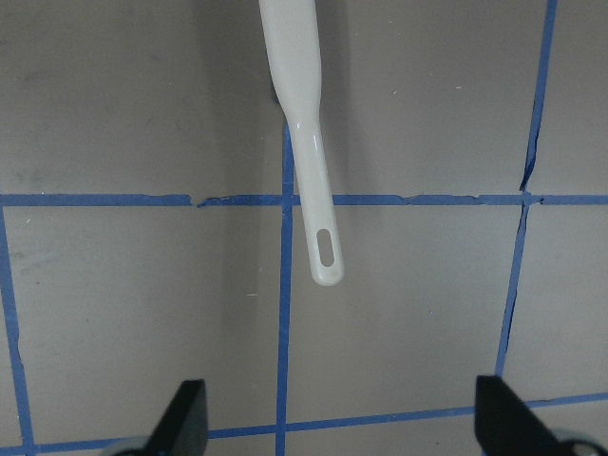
Tell me how the hand must move, in its own frame, to be at the white brush handle. Use centimetres.
Left by 2.5 cm, up by 18.9 cm, forward by 16.3 cm.

